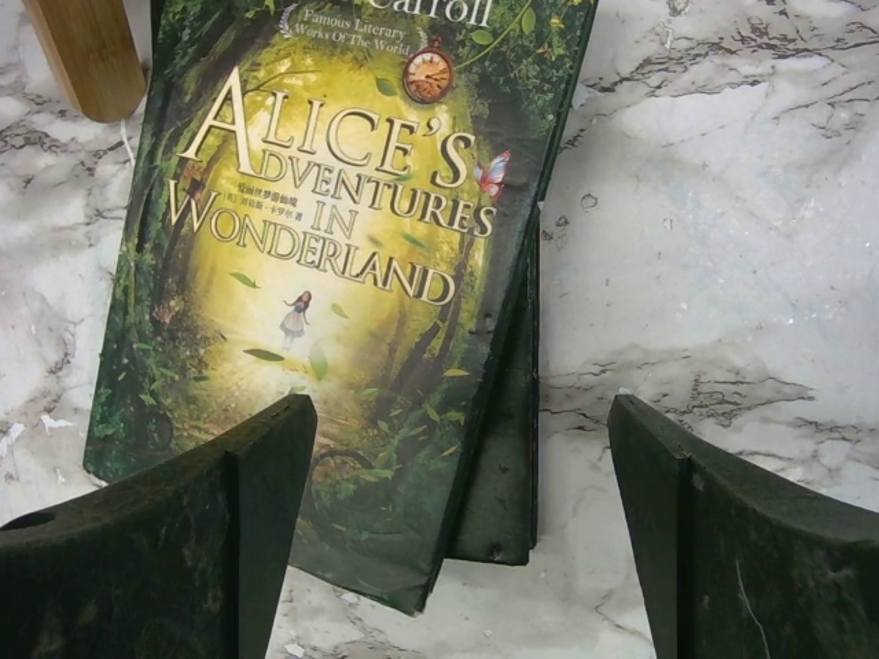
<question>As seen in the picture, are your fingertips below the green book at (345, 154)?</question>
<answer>yes</answer>
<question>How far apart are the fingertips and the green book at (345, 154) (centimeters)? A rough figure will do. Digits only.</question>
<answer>10</answer>
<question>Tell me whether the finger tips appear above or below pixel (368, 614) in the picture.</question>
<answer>above</answer>
